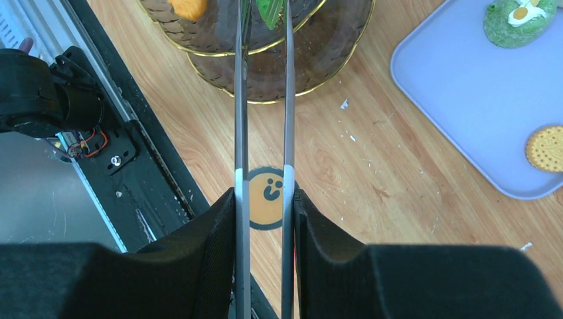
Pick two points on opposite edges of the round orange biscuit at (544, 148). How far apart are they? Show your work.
True span ≈ 4.3 cm
Edge pixels: (544, 128), (544, 170)
Span in the image = 170 − 128 = 42 px
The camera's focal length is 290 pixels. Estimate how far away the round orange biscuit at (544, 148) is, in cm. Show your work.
Distance = focal length × true span / span in the image = 290 × 4.3 / 42 = 29.7 cm
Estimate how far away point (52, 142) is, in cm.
45.5
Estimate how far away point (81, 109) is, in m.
0.380
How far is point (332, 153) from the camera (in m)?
0.355
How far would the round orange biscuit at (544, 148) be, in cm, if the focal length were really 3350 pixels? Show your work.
Distance = focal length × true span / span in the image = 3350 × 4.3 / 42 = 343.0 cm
